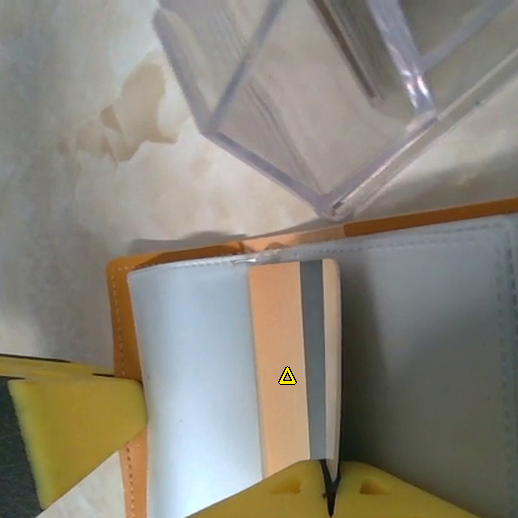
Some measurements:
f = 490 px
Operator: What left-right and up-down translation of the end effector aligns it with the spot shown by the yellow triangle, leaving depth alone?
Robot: The offset is 10 mm to the left and 11 mm up.
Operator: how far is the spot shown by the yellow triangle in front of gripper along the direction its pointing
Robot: About 22 mm.
